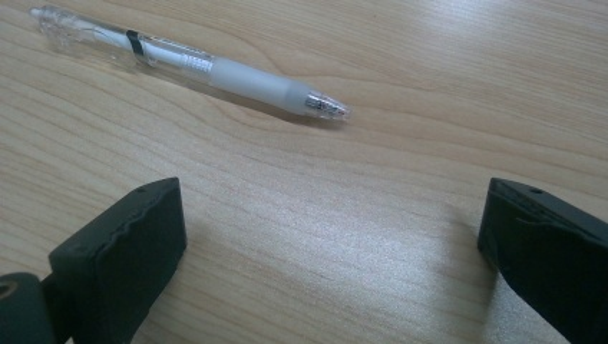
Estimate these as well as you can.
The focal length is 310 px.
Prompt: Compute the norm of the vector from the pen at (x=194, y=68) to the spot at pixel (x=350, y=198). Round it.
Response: 8 cm

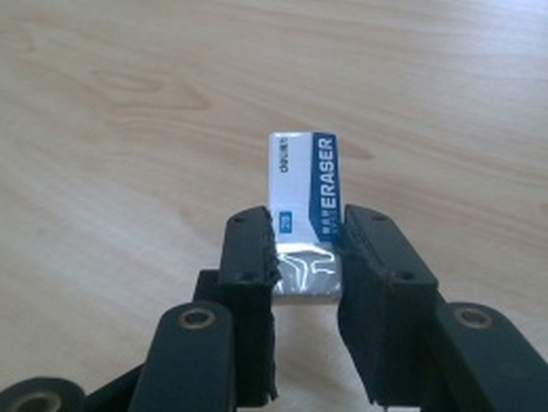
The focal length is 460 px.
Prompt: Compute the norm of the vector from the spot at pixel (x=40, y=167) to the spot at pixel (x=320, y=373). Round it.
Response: 14 cm

